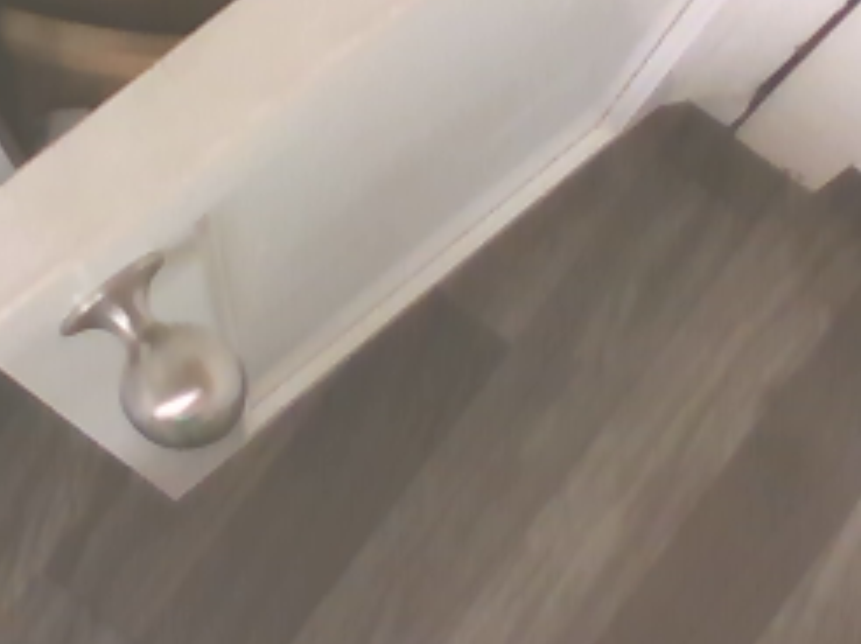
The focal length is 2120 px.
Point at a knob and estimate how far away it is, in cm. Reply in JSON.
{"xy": [187, 376], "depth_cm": 41.2}
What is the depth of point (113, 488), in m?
1.154
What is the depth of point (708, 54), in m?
1.057
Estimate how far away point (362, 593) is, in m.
1.139
